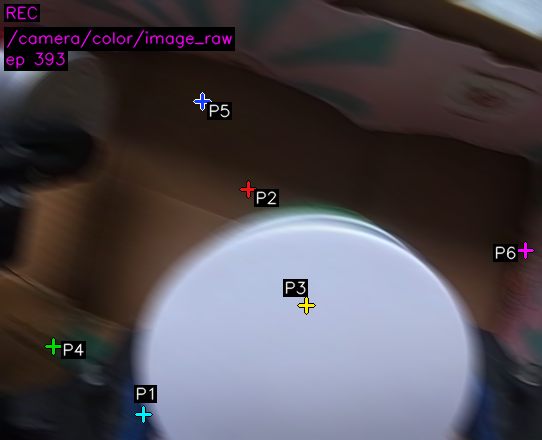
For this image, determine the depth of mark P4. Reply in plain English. It's roughly 15.2 centimetres from the lens.
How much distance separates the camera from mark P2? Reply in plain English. Roughly 18.9 centimetres from the viewpoint.
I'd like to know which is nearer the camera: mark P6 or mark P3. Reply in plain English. Mark P3 is closer.
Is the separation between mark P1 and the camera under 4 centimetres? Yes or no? no
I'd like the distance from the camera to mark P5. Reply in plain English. Mark P5 sits about 19.0 centimetres away.
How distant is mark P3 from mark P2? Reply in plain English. Close to 12.2 centimetres.
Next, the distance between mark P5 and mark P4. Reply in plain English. 13.6 centimetres or so.
